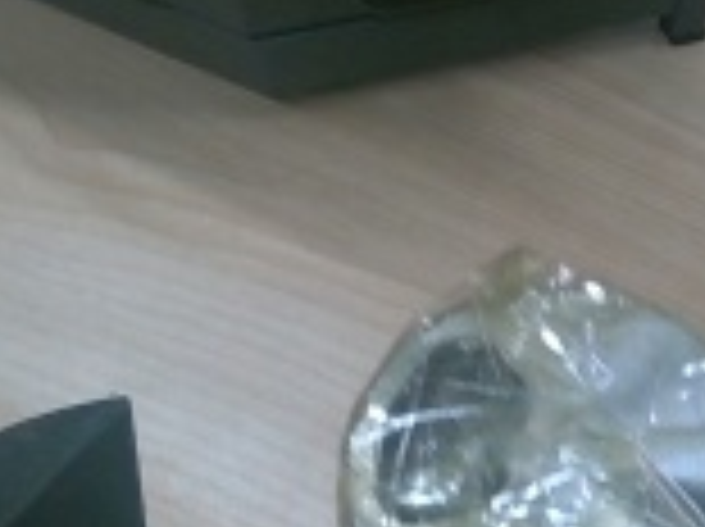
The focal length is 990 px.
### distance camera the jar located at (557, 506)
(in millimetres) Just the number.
105

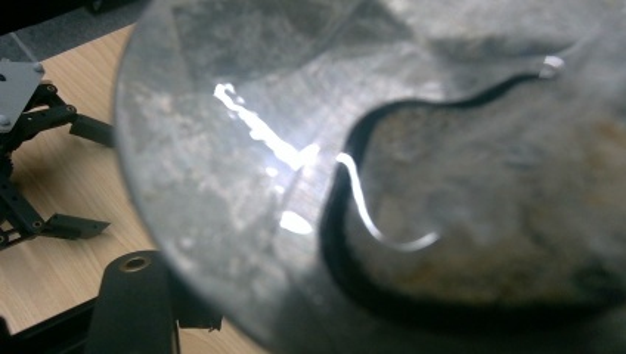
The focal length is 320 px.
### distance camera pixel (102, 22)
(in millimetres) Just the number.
1168

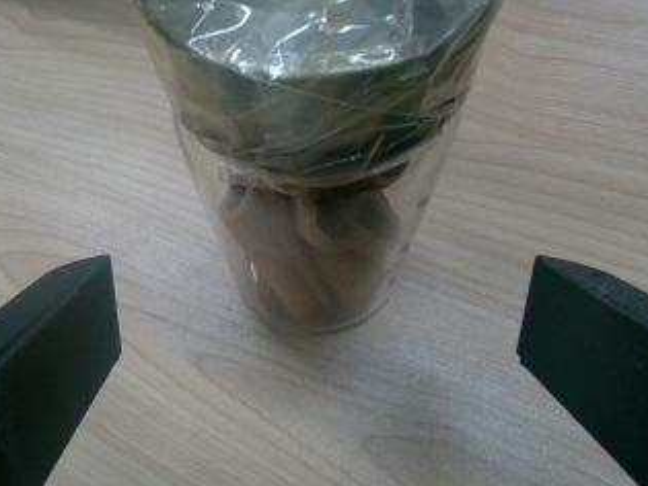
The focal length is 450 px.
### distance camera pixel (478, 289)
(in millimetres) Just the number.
146

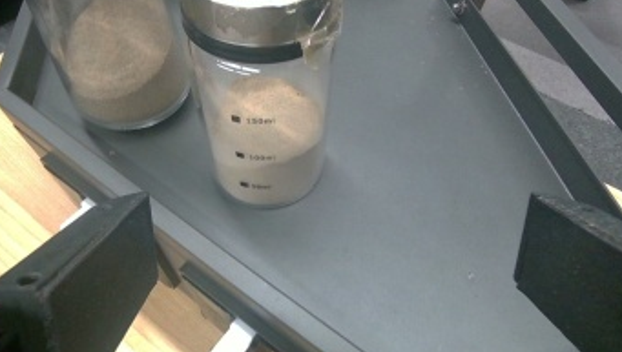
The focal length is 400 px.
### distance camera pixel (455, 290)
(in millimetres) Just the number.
173

